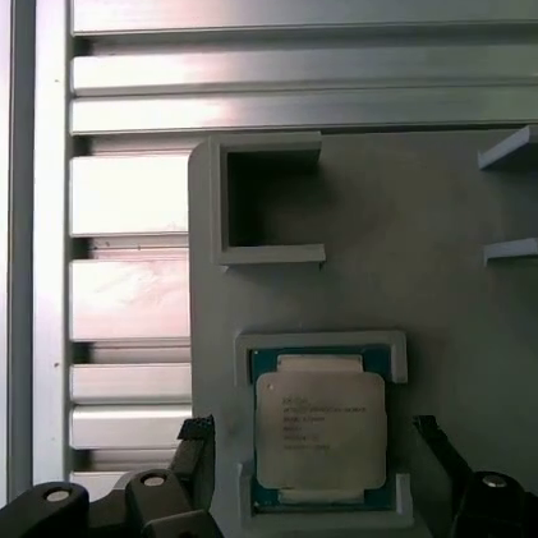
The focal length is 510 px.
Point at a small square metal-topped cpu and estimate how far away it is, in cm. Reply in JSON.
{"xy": [318, 419], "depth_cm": 16.6}
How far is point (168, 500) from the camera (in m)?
0.09
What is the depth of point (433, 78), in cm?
19.6
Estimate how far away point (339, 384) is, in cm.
16.8
